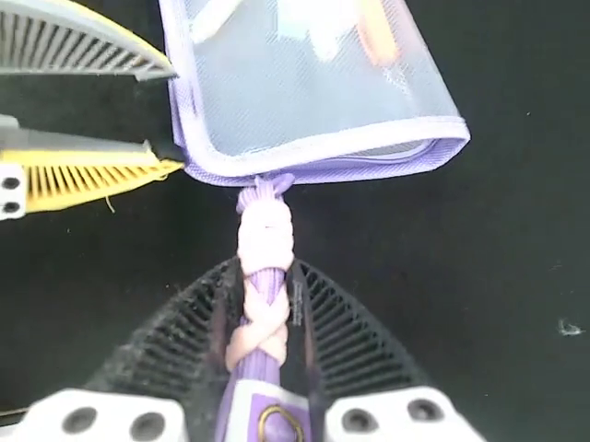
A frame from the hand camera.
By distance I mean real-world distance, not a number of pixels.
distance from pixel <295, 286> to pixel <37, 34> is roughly 4.5 inches
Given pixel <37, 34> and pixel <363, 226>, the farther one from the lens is pixel <363, 226>.
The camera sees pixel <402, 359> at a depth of 3.6 inches.
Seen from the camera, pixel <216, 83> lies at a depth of 10.6 inches.
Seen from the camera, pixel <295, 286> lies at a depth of 4.9 inches.
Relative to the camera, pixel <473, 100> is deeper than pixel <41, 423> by 10.2 inches.
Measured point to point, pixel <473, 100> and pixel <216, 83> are 7.9 inches apart.
